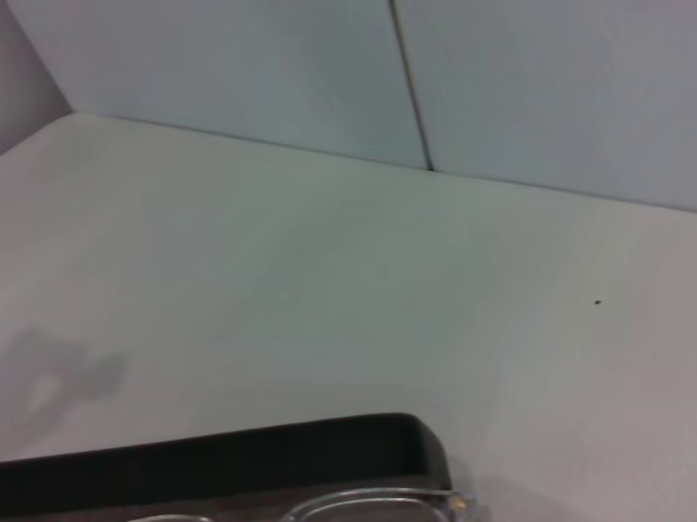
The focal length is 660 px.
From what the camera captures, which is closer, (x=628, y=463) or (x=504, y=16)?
(x=628, y=463)

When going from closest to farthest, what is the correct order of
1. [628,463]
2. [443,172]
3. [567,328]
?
1. [628,463]
2. [567,328]
3. [443,172]

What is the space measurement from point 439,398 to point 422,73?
0.174 m

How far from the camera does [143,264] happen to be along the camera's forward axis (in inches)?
16.06

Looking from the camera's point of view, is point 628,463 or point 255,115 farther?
point 255,115

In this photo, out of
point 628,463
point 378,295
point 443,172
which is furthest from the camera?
point 443,172

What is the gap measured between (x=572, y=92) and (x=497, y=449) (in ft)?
0.548

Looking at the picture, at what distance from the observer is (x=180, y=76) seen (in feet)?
1.560

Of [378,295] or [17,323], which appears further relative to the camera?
[17,323]

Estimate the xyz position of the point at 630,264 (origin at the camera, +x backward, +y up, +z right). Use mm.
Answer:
(-300, -1, 124)

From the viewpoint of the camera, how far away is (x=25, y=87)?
0.588 m

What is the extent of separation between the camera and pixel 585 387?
0.257 m

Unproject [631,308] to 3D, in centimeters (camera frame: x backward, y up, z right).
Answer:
(-28.1, -1.9, 11.6)

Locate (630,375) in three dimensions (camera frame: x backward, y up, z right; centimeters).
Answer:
(-25.6, -4.3, 10.5)

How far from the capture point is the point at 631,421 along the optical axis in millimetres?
241

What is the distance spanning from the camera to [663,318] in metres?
0.273

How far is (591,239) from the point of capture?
319 mm

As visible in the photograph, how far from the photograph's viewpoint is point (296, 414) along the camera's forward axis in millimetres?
284

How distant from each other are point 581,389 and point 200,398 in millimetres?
167

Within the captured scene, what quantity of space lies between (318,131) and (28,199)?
252 mm

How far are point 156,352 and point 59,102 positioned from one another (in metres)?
0.379

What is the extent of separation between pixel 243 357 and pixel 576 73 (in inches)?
8.00

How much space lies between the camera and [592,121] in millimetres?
311
